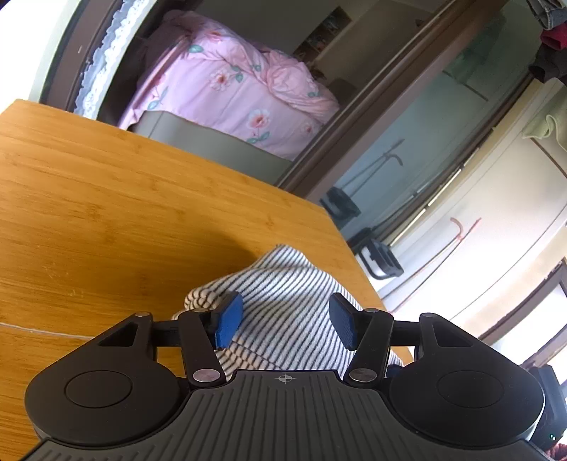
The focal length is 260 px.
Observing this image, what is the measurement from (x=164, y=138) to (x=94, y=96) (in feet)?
1.936

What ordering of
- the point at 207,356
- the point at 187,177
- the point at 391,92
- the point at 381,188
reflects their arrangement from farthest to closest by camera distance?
the point at 381,188 → the point at 391,92 → the point at 187,177 → the point at 207,356

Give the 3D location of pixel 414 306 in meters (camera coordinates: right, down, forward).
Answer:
(0.728, 0.403, 1.322)

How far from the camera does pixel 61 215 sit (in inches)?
5.86

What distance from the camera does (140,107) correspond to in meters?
0.888

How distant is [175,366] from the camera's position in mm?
138

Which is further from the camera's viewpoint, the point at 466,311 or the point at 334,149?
the point at 466,311

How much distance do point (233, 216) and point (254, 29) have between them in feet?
10.723

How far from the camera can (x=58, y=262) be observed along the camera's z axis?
0.128 metres

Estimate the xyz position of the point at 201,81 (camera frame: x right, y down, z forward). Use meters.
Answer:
(-0.348, -0.638, 0.942)

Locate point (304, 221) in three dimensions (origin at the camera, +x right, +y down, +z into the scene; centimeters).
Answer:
(3.3, -2.1, 44.4)

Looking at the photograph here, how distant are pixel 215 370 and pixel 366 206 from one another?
160.4 centimetres

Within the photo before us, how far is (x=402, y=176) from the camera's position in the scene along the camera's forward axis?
144.5 cm

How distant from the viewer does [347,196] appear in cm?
149.5

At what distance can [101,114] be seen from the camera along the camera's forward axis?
1057 mm

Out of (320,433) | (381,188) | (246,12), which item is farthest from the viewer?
(246,12)

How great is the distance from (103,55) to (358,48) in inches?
134.30

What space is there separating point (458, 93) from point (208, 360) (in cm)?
180.2

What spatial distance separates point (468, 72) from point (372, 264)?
1.366m

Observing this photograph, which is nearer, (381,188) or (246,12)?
(381,188)

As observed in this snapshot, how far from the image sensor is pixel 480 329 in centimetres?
107.6

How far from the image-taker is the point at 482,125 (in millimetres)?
1129
